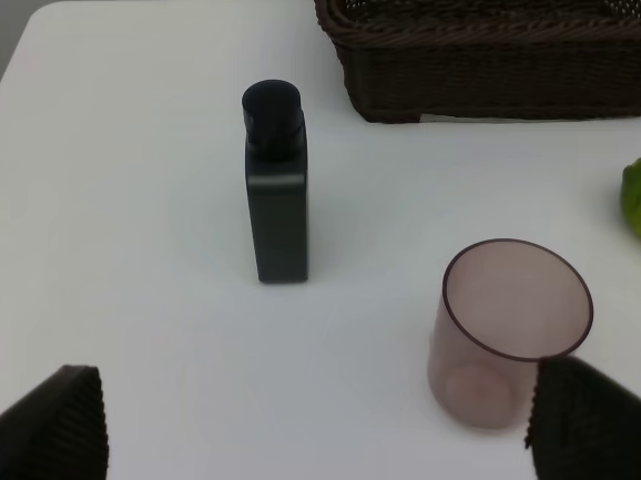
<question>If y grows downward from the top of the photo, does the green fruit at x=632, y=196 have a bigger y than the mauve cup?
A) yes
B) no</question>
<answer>B</answer>
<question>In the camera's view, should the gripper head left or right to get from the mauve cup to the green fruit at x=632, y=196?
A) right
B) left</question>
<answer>A</answer>
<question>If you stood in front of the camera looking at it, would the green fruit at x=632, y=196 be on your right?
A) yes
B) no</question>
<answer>B</answer>
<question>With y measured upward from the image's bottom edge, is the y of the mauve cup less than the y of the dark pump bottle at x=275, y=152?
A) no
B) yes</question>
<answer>B</answer>
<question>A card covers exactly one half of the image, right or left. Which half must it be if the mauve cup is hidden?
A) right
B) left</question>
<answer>A</answer>
